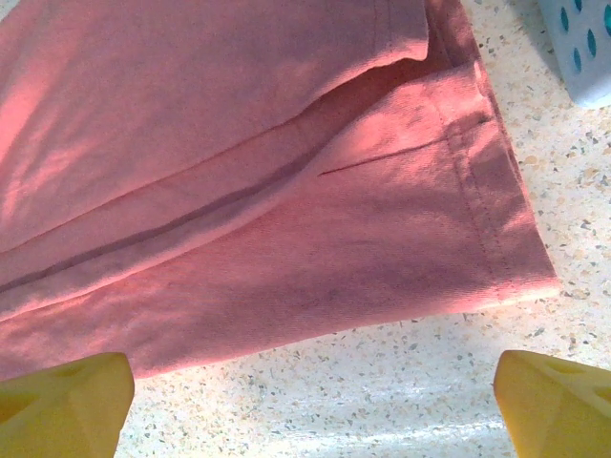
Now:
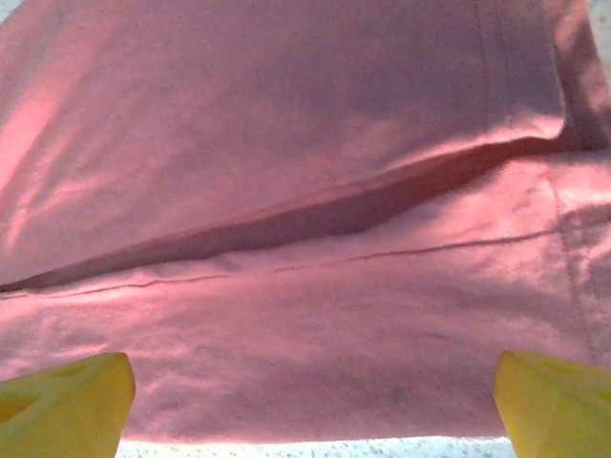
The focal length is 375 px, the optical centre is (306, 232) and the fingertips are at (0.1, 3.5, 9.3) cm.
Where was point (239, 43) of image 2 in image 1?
[197, 20]
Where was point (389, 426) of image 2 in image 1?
[327, 321]
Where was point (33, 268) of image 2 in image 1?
[27, 232]
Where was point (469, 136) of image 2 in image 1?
[363, 63]
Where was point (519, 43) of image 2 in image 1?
out of view
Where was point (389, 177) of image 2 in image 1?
[314, 110]
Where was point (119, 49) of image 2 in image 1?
[100, 33]
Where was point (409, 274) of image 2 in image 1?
[337, 191]
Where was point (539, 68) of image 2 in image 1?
[412, 5]
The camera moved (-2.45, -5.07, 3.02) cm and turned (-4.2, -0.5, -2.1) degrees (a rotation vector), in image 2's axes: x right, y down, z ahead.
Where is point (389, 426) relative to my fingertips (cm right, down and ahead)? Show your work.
Same point in image 1: (327, 321)
Lens distortion: small
Corrected for the turn = (327, 321) rotated by (4.2, 0.5, 2.1) degrees = (327, 293)
Disparity in y = 293 − 426 = -133 px
Pixels from centre = 293 − 232 = 61 px
Depth = (focal length × move down − pixels from centre × move ahead) ÷ disparity = (375 × (-5.07) − 61 × 3.02) ÷ (-133) = (-1901.25 − 184.22) ÷ (-133) = -2085.47 ÷ (-133) = 15.7 cm
Right of the camera = (x − centre x) × depth ÷ focal length = (389 − 306) × 15.7 ÷ 375 = 3.5 cm
Down from the camera = (y − centre y) × depth ÷ focal length = (426 − 232) × 15.7 ÷ 375 = 8.1 cm
From the fingertips = (right, down, depth) − fingertips = (3.5, 8.1, 15.7) − (0.1, 3.5, 9.3) = (3.4, 4.6, 6.4) cm
Would the fingertips close on that exact spot? no
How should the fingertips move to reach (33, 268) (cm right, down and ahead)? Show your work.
Same point in image 1: (27, 232)
Lens distortion: small
Corrected for the turn = (27, 232) rotated by (4.2, 0.5, 2.1) degrees = (32, 194)
Disparity in y = 194 − 268 = -74 px
Pixels from centre = 194 − 232 = -38 px
Depth = (focal length × move down − pixels from centre × move ahead) ÷ disparity = (375 × (-5.07) − (-38) × 3.02) ÷ (-74) = (-1901.25 − (-114.76)) ÷ (-74) = -1786.49 ÷ (-74) = 24.1 cm
Right of the camera ≈ -17.8 cm
Down from the camera ≈ 2.3 cm
From the fingertips = (right, down, depth) − fingertips = (-17.8, 2.3, 24.1) − (0.1, 3.5, 9.3) = (-17.9, -1.2, 14.8) cm
Would the fingertips close on that exact spot? no
